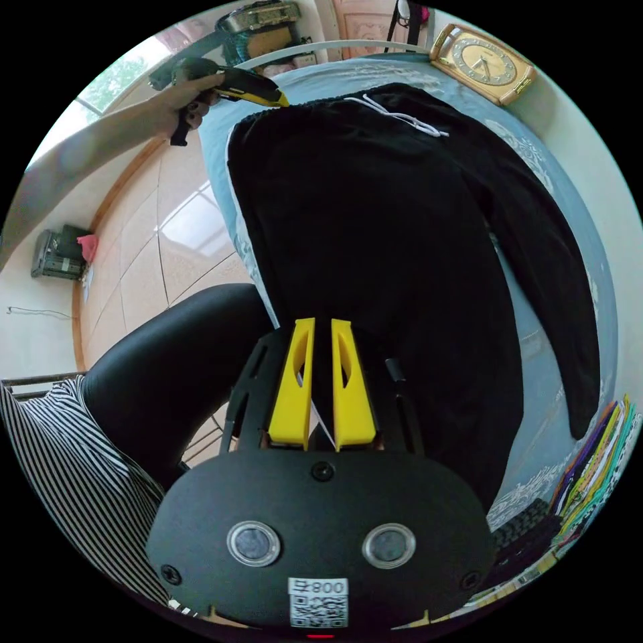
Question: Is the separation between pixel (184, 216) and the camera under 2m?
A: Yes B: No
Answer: A

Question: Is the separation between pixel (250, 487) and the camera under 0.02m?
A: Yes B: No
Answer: B

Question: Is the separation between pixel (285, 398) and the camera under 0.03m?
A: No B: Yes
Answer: A

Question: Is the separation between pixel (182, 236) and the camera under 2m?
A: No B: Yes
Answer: B

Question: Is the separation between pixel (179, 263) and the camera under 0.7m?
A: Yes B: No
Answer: B

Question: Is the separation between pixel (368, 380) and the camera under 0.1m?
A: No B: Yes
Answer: B

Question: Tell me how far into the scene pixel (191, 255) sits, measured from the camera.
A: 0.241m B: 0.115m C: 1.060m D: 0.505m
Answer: C

